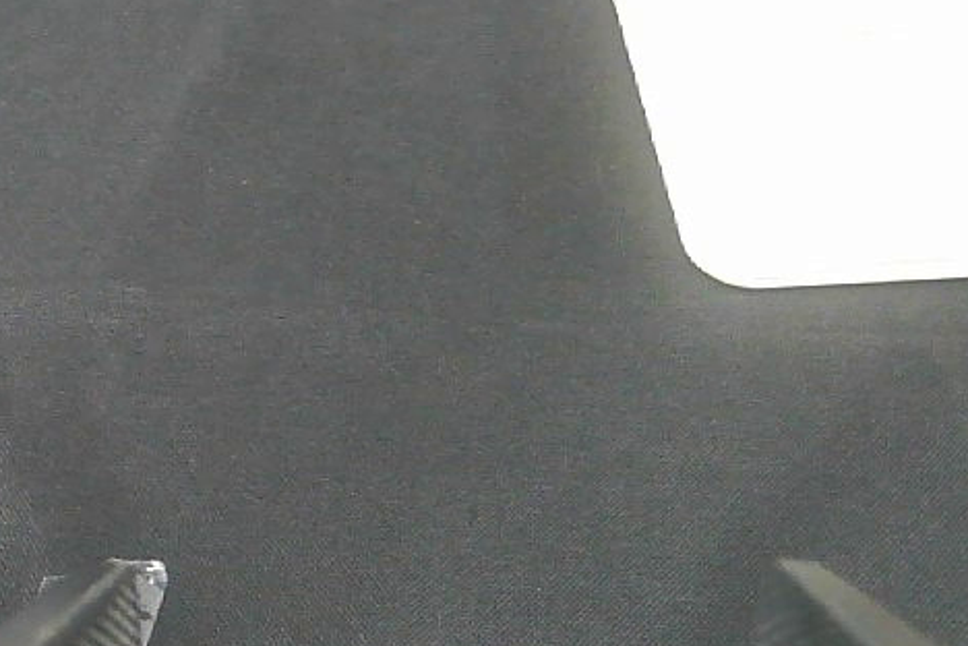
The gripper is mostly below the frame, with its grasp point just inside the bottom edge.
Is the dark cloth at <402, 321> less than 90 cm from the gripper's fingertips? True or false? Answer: True.
